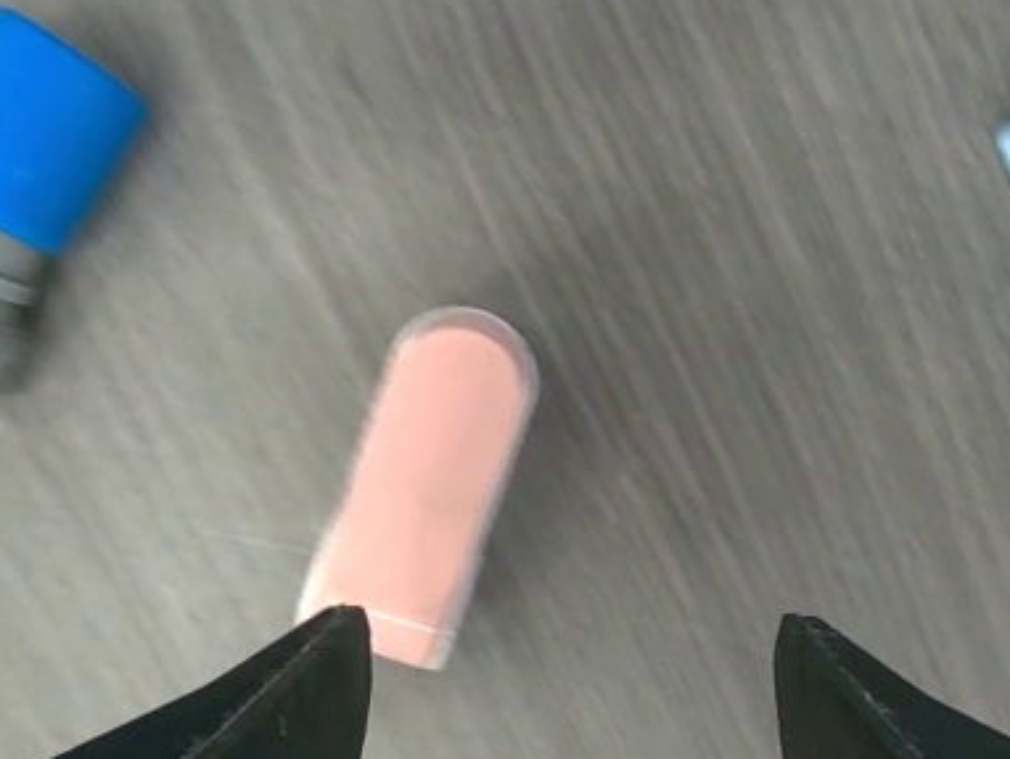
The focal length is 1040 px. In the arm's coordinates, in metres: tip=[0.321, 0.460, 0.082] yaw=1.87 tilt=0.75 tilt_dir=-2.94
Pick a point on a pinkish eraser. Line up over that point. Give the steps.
Pinkish eraser: at (400, 554)
Where the gripper would land: (546, 562)
Gap right in the picture ~ -0.027 m
Gap up in the picture ~ 0.007 m
Picture right, in the arm's axes = (cos(yaw), sin(yaw)) = (cos(1.87), sin(1.87)) = (-0.295, 0.956)
Picture up, in the arm's axes = (-sin(yaw), cos(yaw)) = (-0.956, -0.295)
Move = gap right * picture right + gap up * picture up = -0.027 * (-0.295, 0.956) + 0.007 * (-0.956, -0.295) = (0.001, -0.028) m
Target = tip + move = (0.321, 0.460) + (0.001, -0.028) = (0.322, 0.432) m
Distance to move = sqrt(0.001**2 + (-0.028)**2) = 0.028 m
Lined up to begin with (within 0.02 m)? 0.028 >= 0.02, so no
